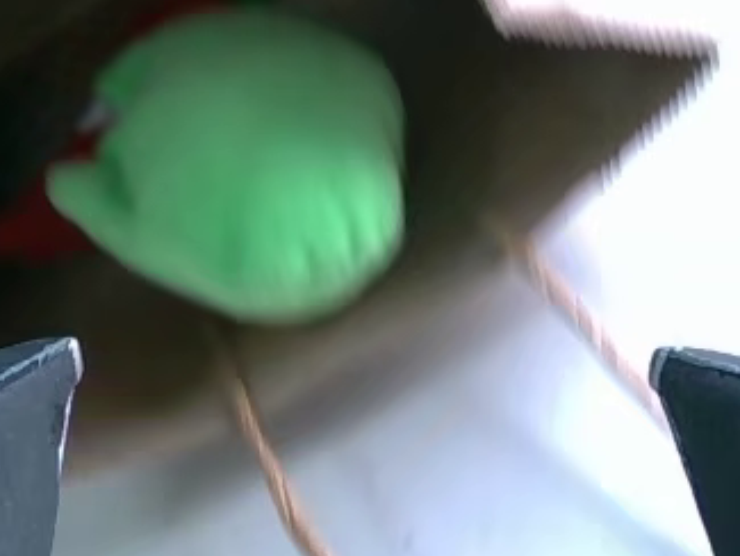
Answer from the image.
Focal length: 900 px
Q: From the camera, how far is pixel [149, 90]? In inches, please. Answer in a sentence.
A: The z-distance from the camera to pixel [149, 90] is 7.6 inches.
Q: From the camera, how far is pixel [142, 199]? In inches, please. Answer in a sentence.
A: The z-distance from the camera to pixel [142, 199] is 7.3 inches.
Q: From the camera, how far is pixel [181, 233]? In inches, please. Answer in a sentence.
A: The z-distance from the camera to pixel [181, 233] is 7.1 inches.
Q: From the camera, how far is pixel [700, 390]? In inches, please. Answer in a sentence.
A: The z-distance from the camera to pixel [700, 390] is 3.8 inches.
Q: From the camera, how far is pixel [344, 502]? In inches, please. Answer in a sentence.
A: The z-distance from the camera to pixel [344, 502] is 7.5 inches.
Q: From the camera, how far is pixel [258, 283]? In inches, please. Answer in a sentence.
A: The z-distance from the camera to pixel [258, 283] is 7.0 inches.
